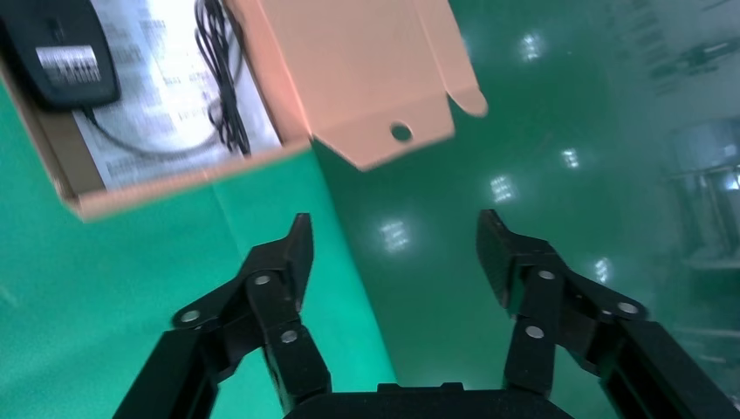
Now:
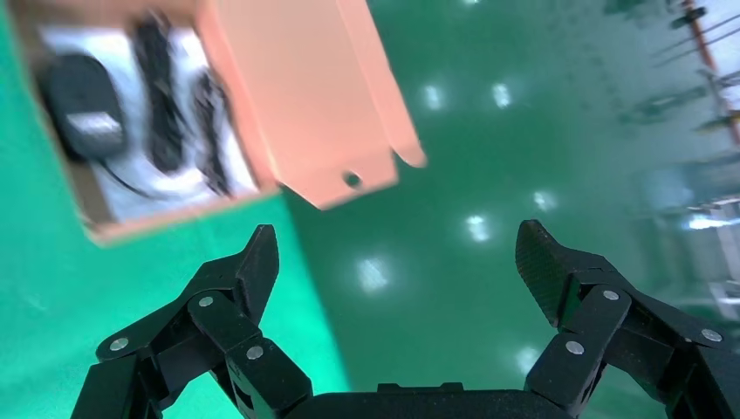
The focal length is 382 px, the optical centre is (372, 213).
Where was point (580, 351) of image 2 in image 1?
on the gripper
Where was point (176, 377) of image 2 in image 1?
on the gripper
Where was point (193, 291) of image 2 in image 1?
on the gripper
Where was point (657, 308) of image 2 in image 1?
on the gripper
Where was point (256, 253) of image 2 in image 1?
on the gripper
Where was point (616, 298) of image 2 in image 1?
on the gripper
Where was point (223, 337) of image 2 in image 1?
on the gripper
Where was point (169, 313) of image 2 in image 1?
on the gripper
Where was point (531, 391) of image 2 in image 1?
on the gripper
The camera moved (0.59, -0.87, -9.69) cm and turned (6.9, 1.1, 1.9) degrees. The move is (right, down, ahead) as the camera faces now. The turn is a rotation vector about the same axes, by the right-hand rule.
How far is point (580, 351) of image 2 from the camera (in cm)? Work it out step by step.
Match in image 1: it moves with the camera, so can't triangulate
Depth by eye ≈ 7.9 cm
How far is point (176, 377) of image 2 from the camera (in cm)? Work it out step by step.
Match in image 1: it moves with the camera, so can't triangulate
Depth by eye ≈ 9.6 cm
